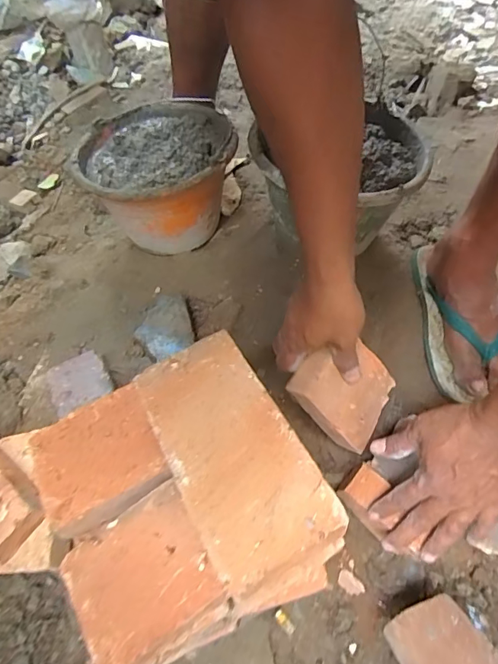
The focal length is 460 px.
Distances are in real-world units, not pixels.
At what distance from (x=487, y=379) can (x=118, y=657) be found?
0.514 metres

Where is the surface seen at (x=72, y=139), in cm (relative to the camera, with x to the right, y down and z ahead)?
(-40.0, -43.7, 103.8)

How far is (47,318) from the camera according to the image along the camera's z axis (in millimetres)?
733

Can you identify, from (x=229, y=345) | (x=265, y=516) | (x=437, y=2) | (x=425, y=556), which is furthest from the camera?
(x=437, y=2)

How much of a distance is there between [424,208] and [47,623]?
84.1 cm

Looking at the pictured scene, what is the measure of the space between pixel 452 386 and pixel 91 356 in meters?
0.492

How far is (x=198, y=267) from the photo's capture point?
0.768 metres

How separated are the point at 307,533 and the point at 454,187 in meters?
0.833

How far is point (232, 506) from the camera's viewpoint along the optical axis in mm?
332

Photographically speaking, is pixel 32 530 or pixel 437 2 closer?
pixel 32 530

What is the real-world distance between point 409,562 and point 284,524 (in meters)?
0.331

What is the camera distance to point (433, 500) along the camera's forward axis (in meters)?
0.442

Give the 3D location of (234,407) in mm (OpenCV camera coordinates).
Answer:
(-12, 62, 378)

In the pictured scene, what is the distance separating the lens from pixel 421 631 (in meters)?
0.440

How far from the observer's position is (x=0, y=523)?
504mm

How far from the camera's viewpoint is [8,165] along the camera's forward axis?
1.028 m

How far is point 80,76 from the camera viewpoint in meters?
1.160

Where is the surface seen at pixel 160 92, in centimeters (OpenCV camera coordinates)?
(-21.8, -58.9, 112.3)

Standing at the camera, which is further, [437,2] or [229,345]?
[437,2]

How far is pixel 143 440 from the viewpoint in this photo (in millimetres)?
414

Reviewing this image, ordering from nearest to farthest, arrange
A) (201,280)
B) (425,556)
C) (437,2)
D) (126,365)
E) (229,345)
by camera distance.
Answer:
(229,345) < (425,556) < (126,365) < (201,280) < (437,2)

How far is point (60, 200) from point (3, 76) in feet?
1.751

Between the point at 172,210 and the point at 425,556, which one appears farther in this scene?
the point at 172,210
